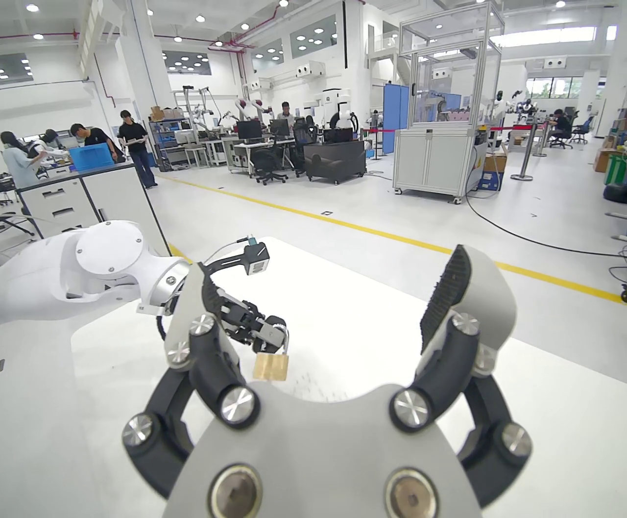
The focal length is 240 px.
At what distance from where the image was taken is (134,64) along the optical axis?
4208 mm

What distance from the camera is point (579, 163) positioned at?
4.336m

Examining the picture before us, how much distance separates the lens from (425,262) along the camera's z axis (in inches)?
76.16

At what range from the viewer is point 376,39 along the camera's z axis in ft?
20.294

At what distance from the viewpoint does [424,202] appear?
313.4 cm

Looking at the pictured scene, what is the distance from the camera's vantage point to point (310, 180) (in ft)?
15.716

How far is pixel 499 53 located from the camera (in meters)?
2.465

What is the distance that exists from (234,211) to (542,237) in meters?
3.591

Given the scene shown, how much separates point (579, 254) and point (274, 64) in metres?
8.047

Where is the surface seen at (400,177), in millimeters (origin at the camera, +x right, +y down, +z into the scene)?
(1111, -964, 3435)

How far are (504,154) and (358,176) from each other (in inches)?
96.41

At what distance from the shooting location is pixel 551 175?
146.21 inches

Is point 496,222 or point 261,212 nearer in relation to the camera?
point 496,222

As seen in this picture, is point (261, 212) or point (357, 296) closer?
point (357, 296)

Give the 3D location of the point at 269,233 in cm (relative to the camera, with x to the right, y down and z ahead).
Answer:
(-63.2, -12.2, 270.0)

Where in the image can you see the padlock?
(270, 366)

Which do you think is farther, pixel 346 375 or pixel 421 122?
pixel 421 122

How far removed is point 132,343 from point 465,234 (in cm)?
257.0
